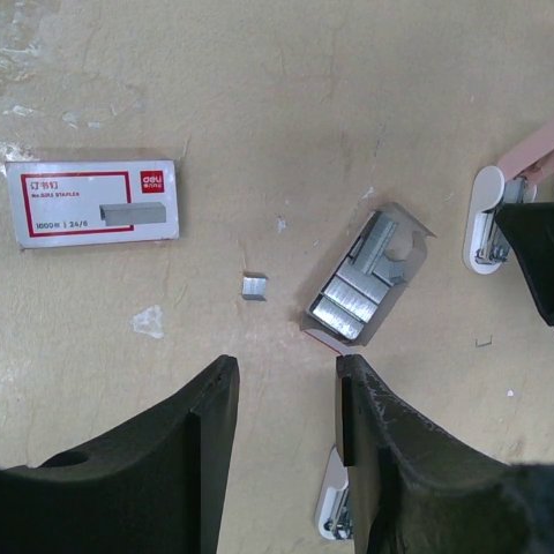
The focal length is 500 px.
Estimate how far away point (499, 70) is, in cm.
29.8
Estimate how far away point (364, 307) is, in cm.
28.8
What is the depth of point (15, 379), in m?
0.23
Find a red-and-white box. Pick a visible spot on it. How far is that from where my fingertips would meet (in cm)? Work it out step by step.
Where the fingertips would meet: pixel (293, 365), depth ≈ 14.8 cm
Red-and-white box: pixel (85, 202), depth ≈ 21.7 cm
Forward = object depth − fingertip depth = 21.7 − 14.8 = 6.9 cm
Right of the fingertips ≈ -9.5 cm
Down from the fingertips ≈ -6.0 cm
Total distance = √(forward² + right² + down²) = √(6.9² + (-9.5)² + (-6.0)²) = 13.2 cm
